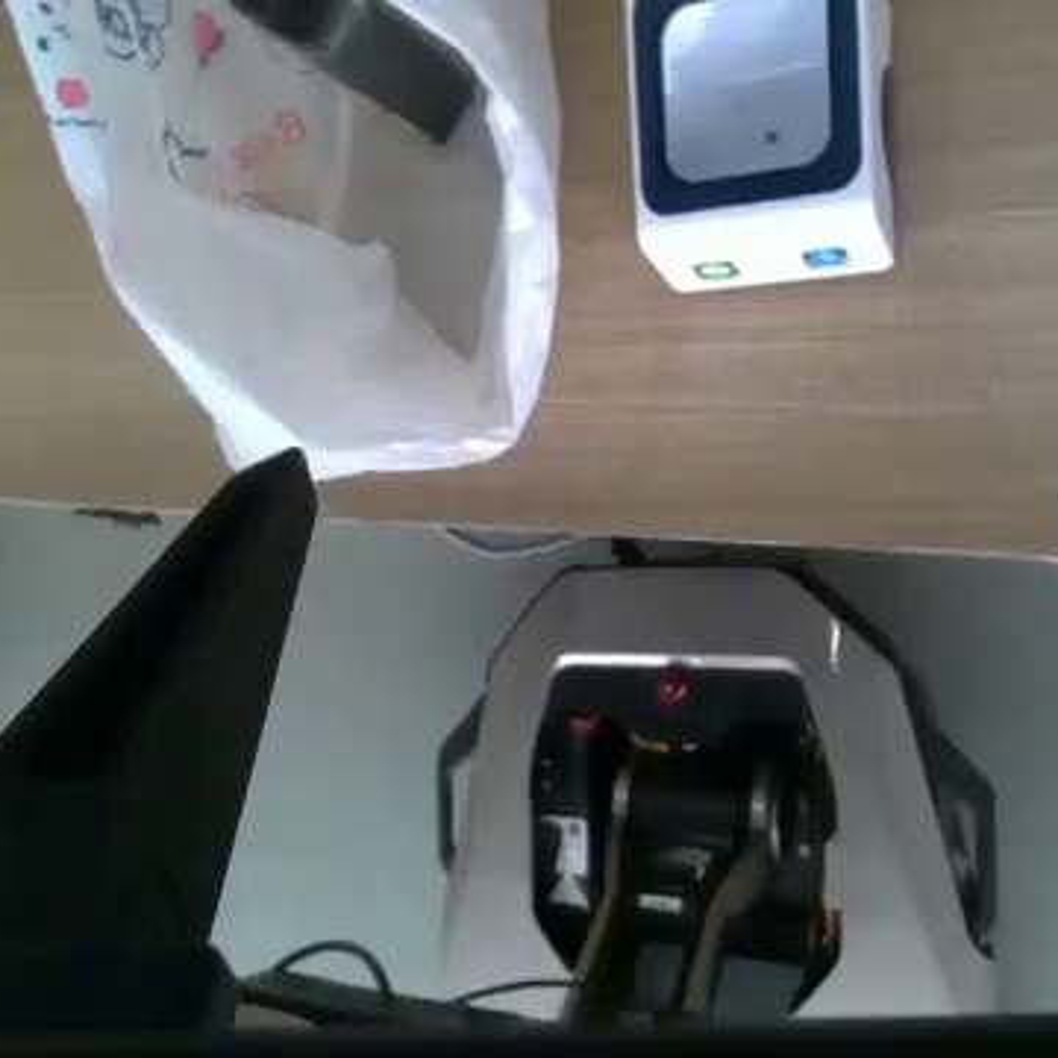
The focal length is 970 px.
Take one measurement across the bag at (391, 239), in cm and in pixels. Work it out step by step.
Actual span ≈ 17.3 cm
Opposite edges: (95, 239), (556, 239)
Apparent span = 556 - 95 = 461 px
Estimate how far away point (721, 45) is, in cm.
36.2
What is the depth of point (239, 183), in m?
0.475
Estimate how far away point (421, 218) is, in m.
0.491
